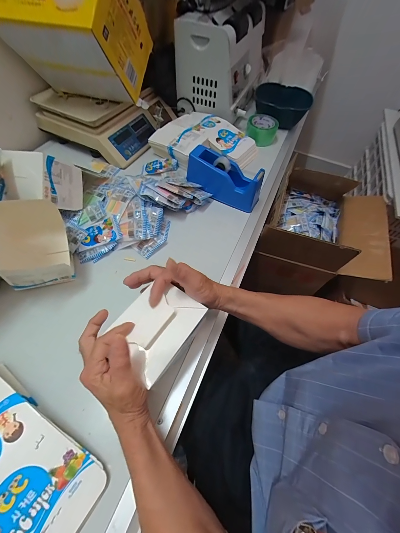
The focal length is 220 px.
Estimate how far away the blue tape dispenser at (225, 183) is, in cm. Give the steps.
Endpoints: (188, 163), (260, 192)
Real span ≈ 20.5 cm
Span in the image = √((260 - 188)² + (192 - 163)²) = 78 px
Depth = focal length · real span / span in the image = 220 · 20.5 / 78 = 57.8 cm
